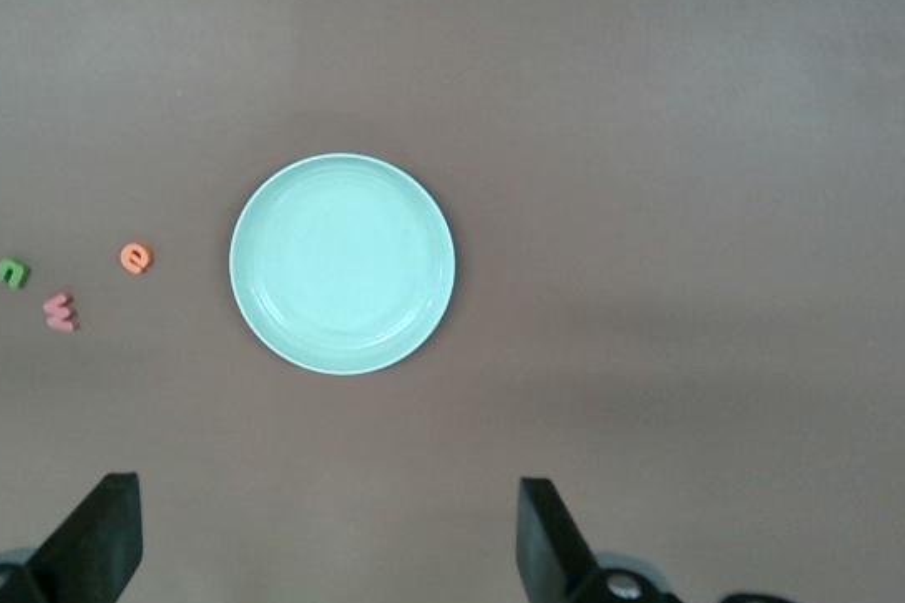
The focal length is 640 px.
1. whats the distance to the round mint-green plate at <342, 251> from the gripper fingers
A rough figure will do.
43 cm.
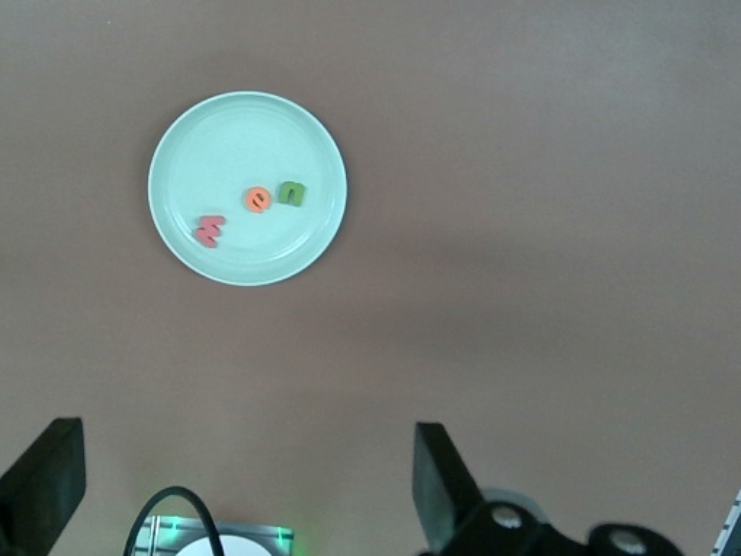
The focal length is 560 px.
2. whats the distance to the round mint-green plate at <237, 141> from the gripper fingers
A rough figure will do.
43 cm.
